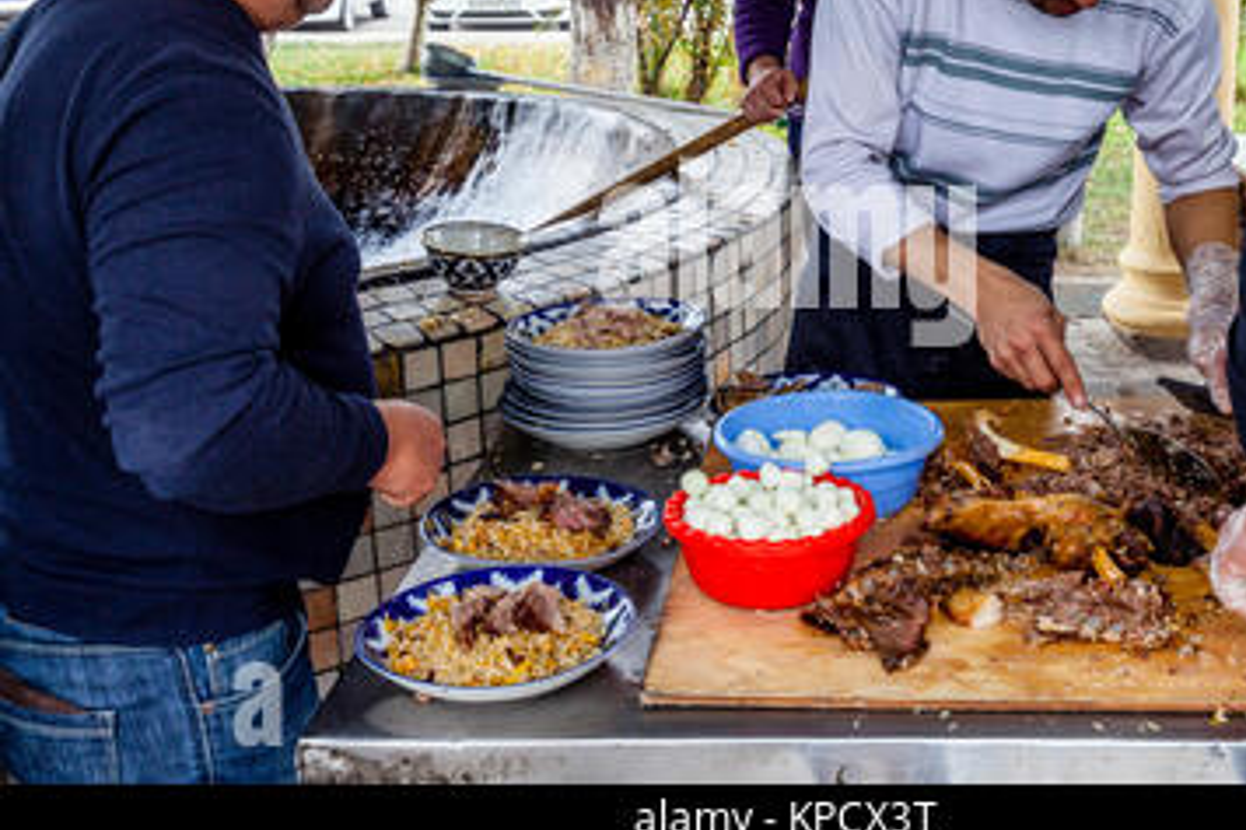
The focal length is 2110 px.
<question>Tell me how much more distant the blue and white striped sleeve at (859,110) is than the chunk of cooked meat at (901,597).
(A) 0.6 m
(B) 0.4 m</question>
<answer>A</answer>
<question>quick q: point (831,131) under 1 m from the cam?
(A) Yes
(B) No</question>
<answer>B</answer>
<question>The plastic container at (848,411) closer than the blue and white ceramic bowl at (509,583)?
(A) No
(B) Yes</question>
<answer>A</answer>
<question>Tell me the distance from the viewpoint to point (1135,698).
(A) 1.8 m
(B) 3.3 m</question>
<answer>A</answer>
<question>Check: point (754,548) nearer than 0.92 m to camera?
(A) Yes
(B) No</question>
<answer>B</answer>
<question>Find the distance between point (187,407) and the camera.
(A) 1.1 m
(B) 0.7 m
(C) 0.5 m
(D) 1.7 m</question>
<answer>D</answer>
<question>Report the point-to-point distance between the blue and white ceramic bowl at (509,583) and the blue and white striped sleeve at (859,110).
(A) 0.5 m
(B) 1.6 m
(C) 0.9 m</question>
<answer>C</answer>
